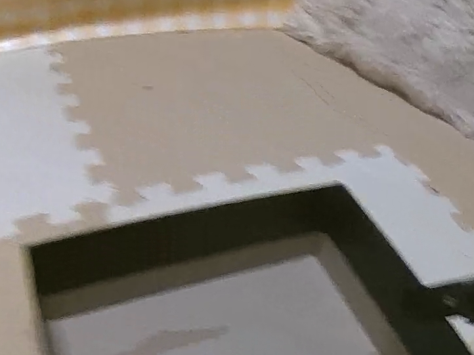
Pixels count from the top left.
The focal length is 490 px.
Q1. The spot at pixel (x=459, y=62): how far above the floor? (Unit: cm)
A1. 8.1 centimeters

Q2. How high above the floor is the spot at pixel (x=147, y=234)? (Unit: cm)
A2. 5.7 centimeters

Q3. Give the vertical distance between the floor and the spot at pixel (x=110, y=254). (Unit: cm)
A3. 4.8 centimeters

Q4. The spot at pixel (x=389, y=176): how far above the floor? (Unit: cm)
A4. 0.0 centimeters

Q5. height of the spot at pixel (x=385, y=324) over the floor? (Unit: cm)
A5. 2.6 centimeters

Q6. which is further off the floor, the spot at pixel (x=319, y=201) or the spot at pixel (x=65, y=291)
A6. the spot at pixel (x=319, y=201)

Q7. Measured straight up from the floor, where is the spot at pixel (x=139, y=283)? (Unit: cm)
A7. 1.8 centimeters

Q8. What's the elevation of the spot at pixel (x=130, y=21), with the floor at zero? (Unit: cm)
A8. 1.7 centimeters

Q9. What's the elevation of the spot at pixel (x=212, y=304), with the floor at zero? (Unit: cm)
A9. 0.0 centimeters

